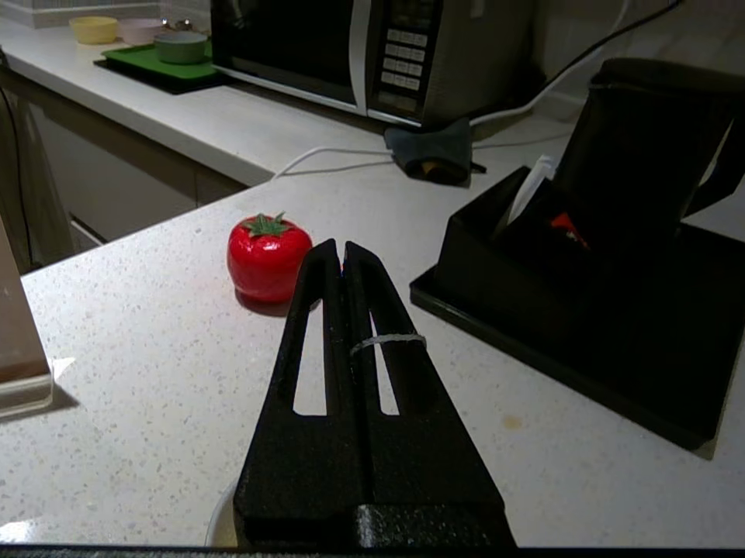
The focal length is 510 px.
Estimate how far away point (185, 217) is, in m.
0.574
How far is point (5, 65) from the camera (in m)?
1.176
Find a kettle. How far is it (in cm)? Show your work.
Position in the image: (670, 115)
Opposite edges: (621, 253), (693, 67)
Apparent size = √((693 - 621)² + (253 - 67)²) = 199 px
True size ≈ 18.3 cm
Distance = focal length · true size / apparent size = 510 · 18.3 / 199 = 46.9 cm
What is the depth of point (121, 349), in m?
0.402
